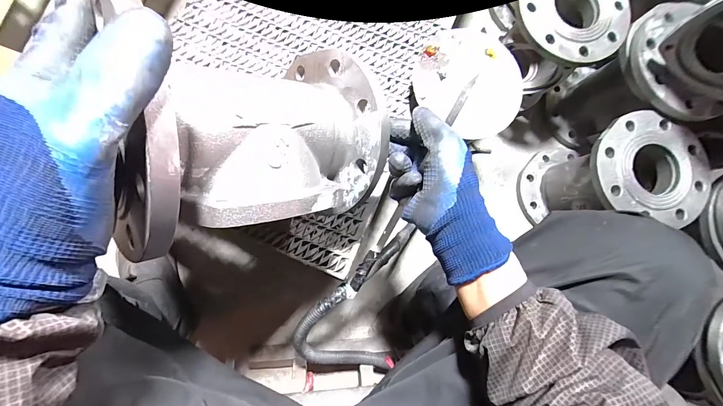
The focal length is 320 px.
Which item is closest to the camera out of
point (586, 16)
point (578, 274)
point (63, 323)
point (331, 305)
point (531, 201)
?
point (63, 323)

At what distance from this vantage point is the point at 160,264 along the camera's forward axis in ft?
1.843

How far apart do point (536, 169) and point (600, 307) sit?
0.510 metres

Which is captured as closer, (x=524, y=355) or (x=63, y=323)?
(x=63, y=323)

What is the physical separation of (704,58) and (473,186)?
520mm

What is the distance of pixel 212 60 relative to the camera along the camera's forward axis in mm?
474

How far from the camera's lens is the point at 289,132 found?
0.284 meters

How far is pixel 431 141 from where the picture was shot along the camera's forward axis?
0.961ft

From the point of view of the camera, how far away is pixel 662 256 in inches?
10.27

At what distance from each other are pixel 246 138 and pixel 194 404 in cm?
24.6

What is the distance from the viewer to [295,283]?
639 millimetres

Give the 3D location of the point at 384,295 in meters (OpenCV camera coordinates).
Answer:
(0.048, 0.194, 0.659)

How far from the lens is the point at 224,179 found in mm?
254

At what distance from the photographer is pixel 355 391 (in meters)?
0.424

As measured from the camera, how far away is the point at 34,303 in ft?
0.491

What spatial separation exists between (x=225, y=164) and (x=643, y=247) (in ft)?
1.162

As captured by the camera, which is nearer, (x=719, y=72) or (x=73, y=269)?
(x=73, y=269)

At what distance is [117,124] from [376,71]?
414 mm

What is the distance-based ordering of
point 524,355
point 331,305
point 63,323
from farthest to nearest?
point 331,305 → point 524,355 → point 63,323

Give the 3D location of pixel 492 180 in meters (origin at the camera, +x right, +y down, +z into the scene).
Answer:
(0.297, -0.051, 0.720)

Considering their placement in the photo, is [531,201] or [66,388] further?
[531,201]

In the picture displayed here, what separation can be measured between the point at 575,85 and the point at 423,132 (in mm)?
617

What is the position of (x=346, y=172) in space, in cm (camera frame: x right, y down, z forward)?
(-1.7, -3.4, 35.7)
